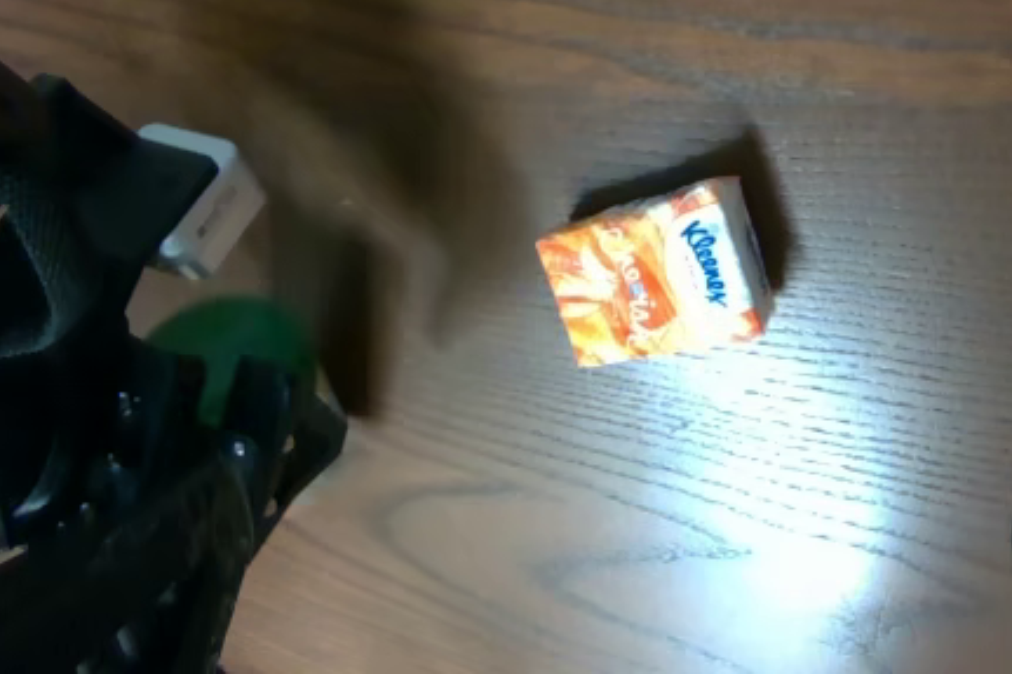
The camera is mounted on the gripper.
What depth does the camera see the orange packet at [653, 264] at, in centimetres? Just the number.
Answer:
25.2
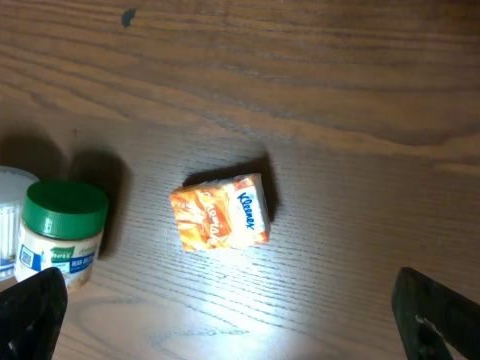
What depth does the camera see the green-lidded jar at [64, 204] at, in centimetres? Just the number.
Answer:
26.1
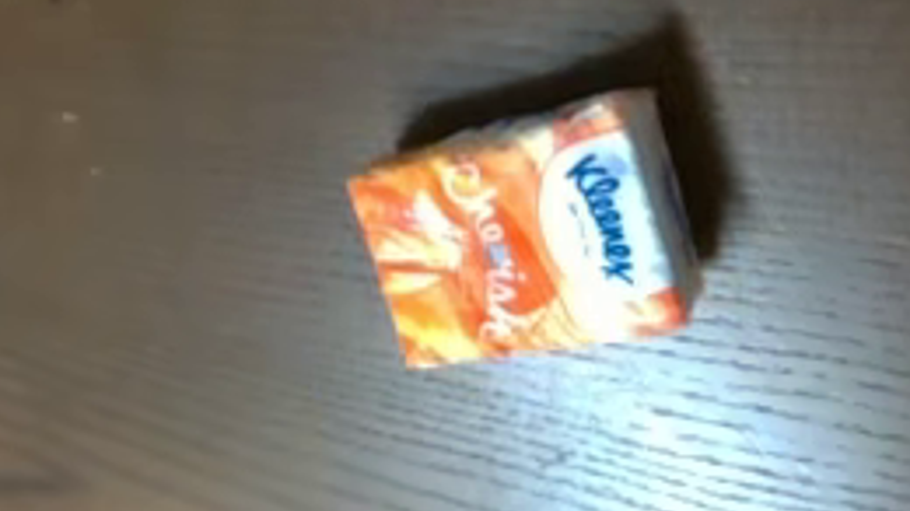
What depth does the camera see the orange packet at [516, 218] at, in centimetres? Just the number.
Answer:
25.4
